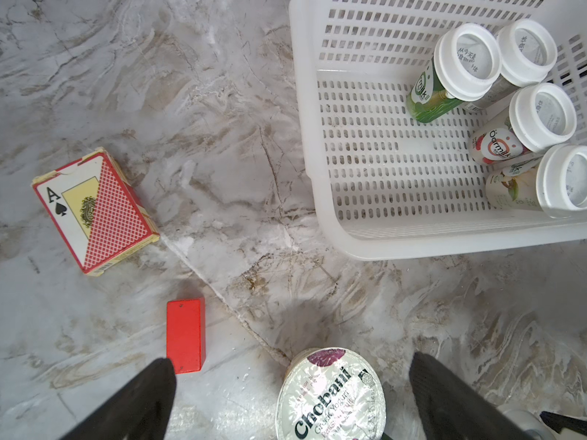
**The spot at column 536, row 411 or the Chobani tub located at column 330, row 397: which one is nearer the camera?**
Closer: the Chobani tub located at column 330, row 397

